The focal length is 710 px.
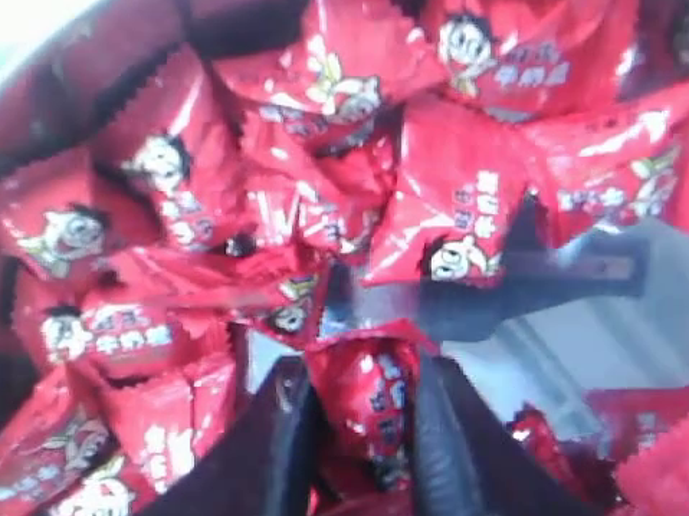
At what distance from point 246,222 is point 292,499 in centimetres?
7.1

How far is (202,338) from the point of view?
0.153 meters

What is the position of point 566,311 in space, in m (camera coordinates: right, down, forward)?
(0.049, 0.012, 0.155)

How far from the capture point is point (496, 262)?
0.436ft

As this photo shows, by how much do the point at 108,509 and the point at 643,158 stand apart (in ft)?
0.426

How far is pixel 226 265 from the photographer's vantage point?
0.458 feet

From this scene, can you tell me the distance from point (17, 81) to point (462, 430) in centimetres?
8.9

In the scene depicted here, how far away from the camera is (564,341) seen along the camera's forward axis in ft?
0.514

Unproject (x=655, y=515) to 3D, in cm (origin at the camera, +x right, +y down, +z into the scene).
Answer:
(6.2, 5.2, 14.4)

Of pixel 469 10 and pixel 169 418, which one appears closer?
pixel 469 10

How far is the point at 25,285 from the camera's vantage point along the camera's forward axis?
148 millimetres

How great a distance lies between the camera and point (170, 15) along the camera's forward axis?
0.119 metres

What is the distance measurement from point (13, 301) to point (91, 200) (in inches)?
1.48

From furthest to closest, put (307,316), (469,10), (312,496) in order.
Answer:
1. (307,316)
2. (469,10)
3. (312,496)

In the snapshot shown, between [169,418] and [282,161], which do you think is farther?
[169,418]

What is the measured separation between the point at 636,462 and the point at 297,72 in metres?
0.101

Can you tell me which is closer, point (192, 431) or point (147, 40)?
point (147, 40)

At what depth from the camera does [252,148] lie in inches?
4.85

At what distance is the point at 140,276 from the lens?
136 millimetres

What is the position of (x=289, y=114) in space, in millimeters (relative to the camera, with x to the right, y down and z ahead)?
(-10, -26, 128)

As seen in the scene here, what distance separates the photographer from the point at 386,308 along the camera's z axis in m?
0.159

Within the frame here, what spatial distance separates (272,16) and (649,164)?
7.2 centimetres

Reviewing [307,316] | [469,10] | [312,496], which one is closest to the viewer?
[312,496]
